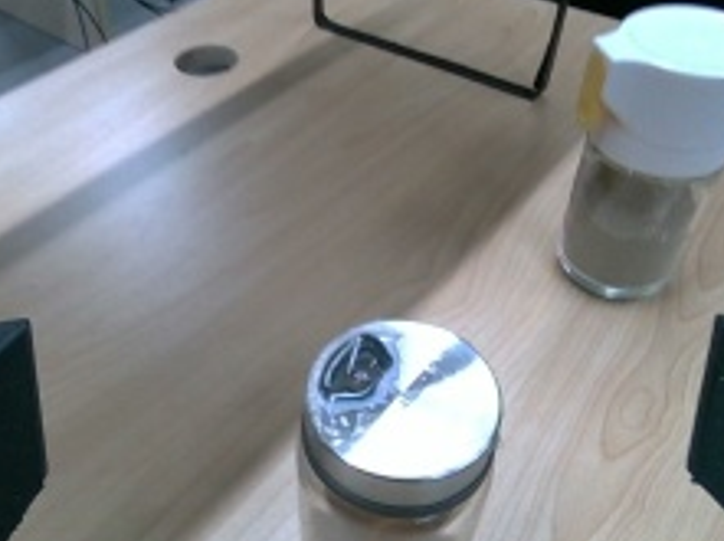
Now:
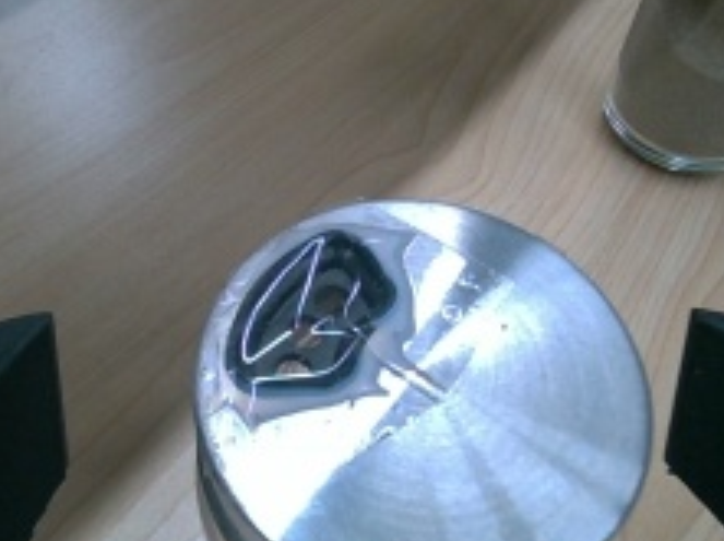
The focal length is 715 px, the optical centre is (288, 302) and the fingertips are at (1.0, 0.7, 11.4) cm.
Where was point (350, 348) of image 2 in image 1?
[372, 384]
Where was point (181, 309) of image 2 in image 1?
[269, 384]
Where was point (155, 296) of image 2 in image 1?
[250, 376]
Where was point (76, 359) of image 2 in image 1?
[195, 418]
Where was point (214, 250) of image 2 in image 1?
[288, 346]
